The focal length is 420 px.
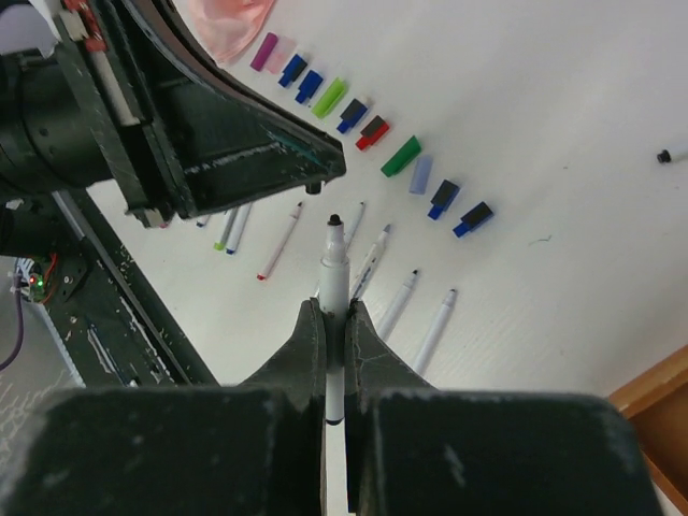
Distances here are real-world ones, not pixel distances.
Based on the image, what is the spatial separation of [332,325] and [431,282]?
24.6cm

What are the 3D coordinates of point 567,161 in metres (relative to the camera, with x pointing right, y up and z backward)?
(0.170, 0.074, -0.317)

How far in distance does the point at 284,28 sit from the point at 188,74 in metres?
0.327

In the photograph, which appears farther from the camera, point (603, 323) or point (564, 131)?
point (564, 131)

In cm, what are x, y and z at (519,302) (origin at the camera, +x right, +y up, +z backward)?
(13.4, -3.3, -31.9)

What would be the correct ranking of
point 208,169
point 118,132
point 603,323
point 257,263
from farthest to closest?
point 257,263, point 603,323, point 208,169, point 118,132

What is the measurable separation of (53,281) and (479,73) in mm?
578

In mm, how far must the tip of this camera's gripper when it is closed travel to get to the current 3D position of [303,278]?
257

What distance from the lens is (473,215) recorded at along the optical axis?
0.332 metres

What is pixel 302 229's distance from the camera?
1.349 feet

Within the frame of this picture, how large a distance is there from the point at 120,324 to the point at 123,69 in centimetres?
41.5

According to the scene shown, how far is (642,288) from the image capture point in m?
0.287

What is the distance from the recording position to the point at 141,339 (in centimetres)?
49.0

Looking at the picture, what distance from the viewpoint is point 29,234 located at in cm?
53.5

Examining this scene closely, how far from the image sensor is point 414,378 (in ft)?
0.274

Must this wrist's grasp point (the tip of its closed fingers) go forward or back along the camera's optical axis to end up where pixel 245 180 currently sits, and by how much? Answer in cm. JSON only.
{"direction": "forward", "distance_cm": 5.9}

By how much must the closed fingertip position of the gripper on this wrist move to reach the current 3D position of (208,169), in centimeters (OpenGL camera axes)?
(-6.3, 6.0, -5.2)

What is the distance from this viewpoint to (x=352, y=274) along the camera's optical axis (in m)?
0.380

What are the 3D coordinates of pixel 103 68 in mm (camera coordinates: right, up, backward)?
(-96, 77, -167)

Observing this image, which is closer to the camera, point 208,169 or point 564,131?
point 208,169

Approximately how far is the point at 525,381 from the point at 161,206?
27.4cm

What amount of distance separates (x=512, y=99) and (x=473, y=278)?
0.150m

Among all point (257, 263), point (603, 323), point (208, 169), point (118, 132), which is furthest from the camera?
point (257, 263)

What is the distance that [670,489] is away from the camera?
0.231m

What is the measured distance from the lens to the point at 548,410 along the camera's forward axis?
0.034 m

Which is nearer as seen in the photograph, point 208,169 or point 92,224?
point 208,169

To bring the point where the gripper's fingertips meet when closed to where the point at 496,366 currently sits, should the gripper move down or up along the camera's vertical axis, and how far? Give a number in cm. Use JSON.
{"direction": "down", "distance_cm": 6.5}
